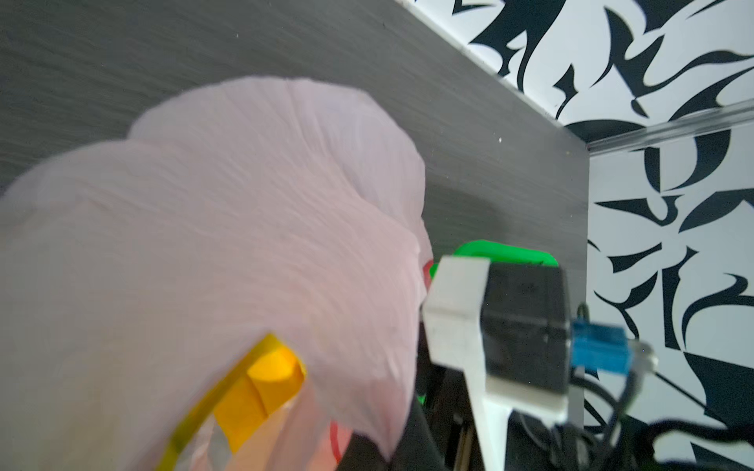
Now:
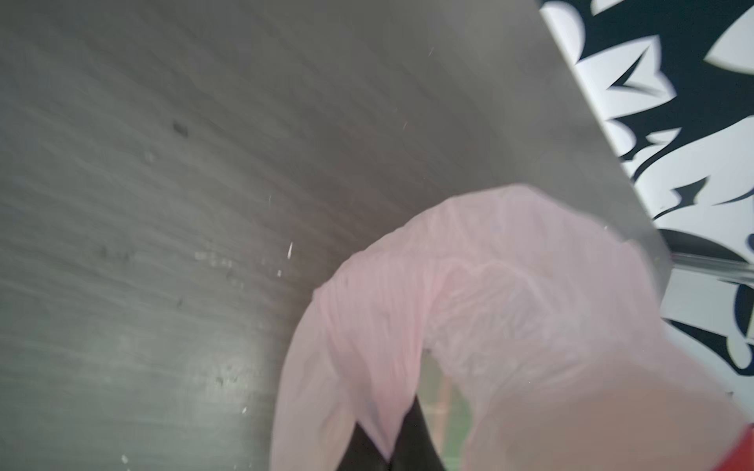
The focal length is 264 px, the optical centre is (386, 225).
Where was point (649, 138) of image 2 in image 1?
[510, 47]
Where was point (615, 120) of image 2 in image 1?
[474, 43]
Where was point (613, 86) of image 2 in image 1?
[455, 10]
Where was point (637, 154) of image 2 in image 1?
[509, 66]
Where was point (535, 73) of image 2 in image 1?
[365, 24]
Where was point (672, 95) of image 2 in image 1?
[503, 2]
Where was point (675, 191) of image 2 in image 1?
[556, 87]
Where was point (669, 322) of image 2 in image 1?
[601, 205]
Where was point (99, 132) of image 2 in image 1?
out of view
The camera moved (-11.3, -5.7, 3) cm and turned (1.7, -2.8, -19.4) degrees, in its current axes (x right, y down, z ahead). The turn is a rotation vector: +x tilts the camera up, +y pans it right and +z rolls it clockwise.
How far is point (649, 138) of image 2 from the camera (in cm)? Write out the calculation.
In image 1: (510, 47)
Lens distortion: small, but non-square pixels can throw off triangulation
Estimated depth ~ 44.8 cm
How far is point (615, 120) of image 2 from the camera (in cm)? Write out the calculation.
In image 1: (474, 43)
Lens distortion: small, but non-square pixels can throw off triangulation
Estimated depth ~ 44.6 cm
